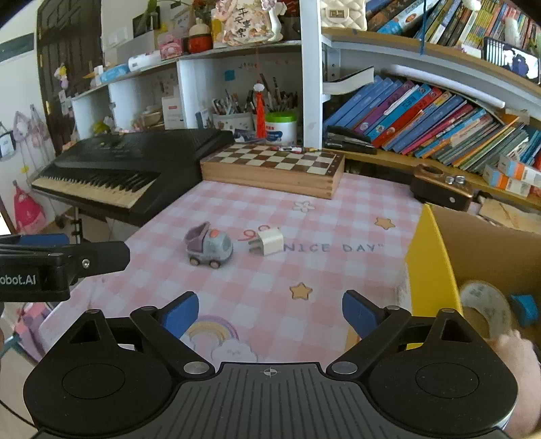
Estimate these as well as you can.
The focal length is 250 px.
Which of the two, the spot at pixel (403, 165) or the spot at pixel (253, 313), is further from the camera?
Answer:
spot at pixel (403, 165)
whats closer to the camera the spot at pixel (104, 133) or the spot at pixel (323, 352)
Answer:
spot at pixel (323, 352)
how far between the spot at pixel (179, 290) and the spot at pixel (104, 133)
Answer in mm.
Answer:
1076
Find the depth of the spot at pixel (332, 129). Answer in mm.
Answer:
548
Depth estimate for the spot at pixel (355, 397), please. Answer in mm.
Answer:
44
